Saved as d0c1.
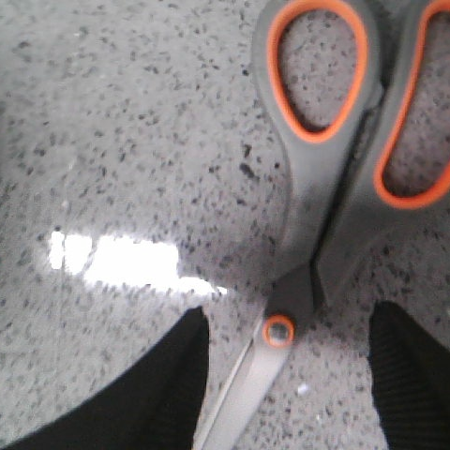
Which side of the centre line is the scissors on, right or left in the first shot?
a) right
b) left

a)

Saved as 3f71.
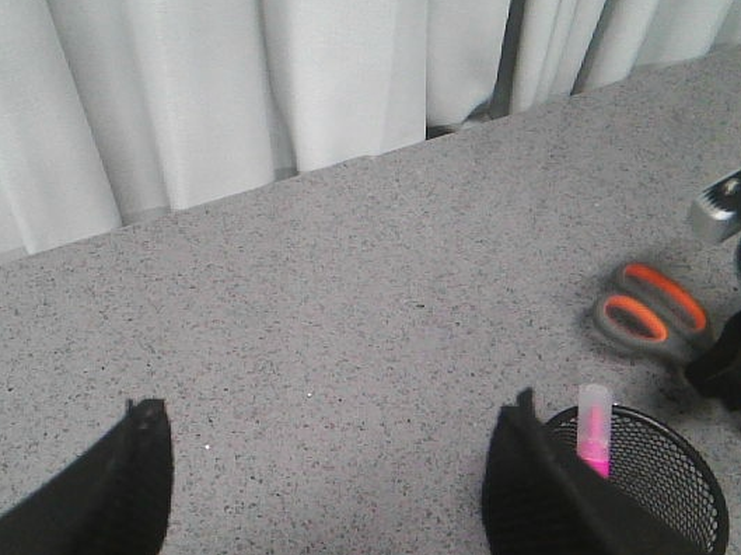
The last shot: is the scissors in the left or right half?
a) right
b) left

a)

